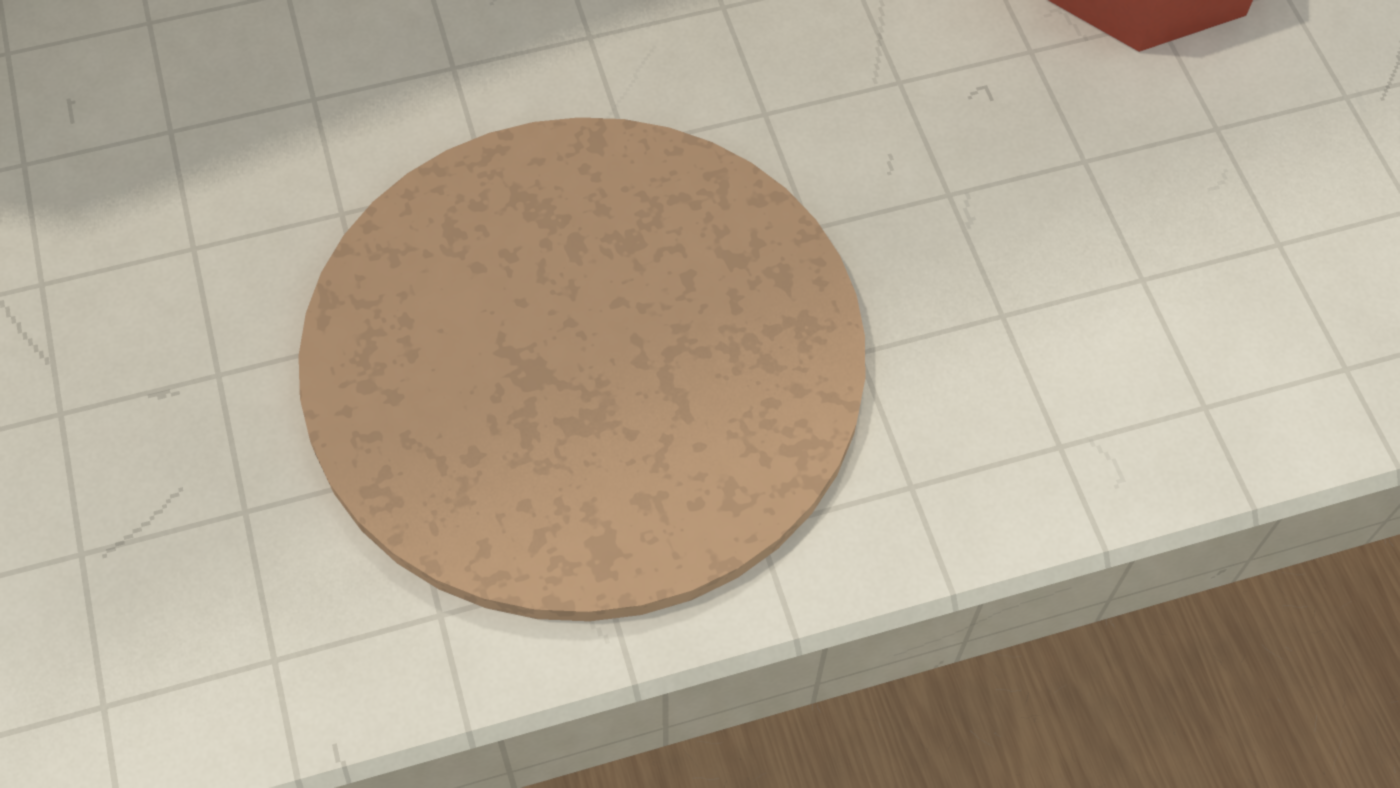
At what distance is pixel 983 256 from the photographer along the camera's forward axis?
294mm

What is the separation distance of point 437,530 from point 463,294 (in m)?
0.041

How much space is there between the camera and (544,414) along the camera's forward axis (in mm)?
274

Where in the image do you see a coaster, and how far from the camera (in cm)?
(582, 368), 27.8 cm

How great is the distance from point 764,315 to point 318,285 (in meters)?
0.072

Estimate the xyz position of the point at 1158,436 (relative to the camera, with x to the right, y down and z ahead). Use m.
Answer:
(0.072, 0.007, 0.278)

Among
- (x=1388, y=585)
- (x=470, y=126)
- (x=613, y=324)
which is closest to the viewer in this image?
(x=613, y=324)

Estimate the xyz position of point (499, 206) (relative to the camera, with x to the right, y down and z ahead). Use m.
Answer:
(-0.033, -0.031, 0.292)

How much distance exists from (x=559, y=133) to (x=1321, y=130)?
0.132 meters

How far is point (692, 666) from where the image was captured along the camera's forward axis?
0.259 metres

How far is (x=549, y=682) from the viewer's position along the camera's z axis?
0.258 m

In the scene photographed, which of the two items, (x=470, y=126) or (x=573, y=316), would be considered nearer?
(x=573, y=316)

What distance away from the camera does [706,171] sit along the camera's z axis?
0.971ft

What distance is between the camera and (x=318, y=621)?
262mm

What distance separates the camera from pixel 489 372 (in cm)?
27.7

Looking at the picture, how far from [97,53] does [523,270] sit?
0.298 feet

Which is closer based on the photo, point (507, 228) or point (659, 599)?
point (659, 599)

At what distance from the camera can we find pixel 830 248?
0.289 metres
